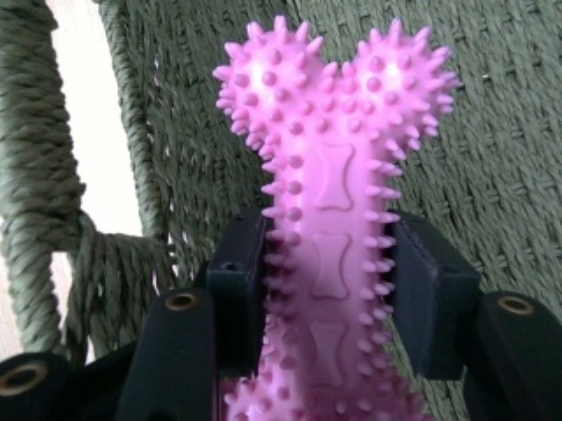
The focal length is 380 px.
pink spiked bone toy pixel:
<329, 218>
